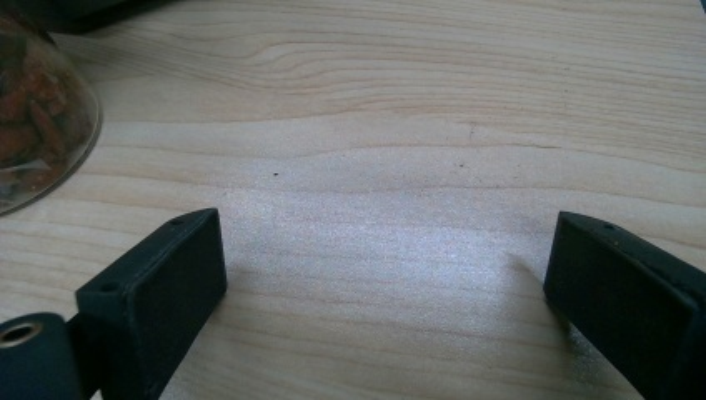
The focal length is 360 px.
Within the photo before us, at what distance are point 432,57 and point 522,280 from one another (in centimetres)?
11.2

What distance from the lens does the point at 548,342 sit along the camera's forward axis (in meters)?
0.12

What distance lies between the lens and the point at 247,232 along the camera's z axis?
5.50 inches

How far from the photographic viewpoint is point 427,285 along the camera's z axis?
12.7cm

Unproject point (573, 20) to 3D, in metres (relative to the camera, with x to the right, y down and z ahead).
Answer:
(0.114, -0.093, 0.185)

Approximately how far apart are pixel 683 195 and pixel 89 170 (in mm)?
242

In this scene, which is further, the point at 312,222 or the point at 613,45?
the point at 613,45

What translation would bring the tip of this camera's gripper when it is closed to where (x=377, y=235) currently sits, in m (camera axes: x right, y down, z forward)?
(0.000, 0.007, 0.024)

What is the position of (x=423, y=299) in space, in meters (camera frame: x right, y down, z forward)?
(0.024, 0.034, 0.125)

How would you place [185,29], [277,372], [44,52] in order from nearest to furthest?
[277,372] → [44,52] → [185,29]

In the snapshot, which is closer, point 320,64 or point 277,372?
point 277,372

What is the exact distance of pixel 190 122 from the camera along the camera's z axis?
0.17 metres

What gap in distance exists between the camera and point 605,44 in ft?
0.58

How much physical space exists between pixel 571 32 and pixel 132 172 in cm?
22.0

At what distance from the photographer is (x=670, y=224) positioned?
0.432 feet

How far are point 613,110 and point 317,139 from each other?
130 millimetres

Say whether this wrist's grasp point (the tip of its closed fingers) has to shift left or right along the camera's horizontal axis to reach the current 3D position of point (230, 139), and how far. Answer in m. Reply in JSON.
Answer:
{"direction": "left", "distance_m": 0.064}

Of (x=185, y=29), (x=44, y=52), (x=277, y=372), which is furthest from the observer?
(x=185, y=29)

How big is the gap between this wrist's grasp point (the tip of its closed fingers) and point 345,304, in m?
0.03

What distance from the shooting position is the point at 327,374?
0.12m

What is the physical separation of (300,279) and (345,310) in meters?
0.02

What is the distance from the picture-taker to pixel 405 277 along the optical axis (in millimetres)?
129

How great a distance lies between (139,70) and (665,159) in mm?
245

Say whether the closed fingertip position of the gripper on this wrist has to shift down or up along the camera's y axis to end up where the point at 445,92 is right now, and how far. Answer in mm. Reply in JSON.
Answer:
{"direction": "up", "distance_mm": 56}

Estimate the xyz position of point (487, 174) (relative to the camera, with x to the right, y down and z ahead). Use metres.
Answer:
(0.054, -0.011, 0.146)

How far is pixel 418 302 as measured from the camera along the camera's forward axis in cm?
12.5
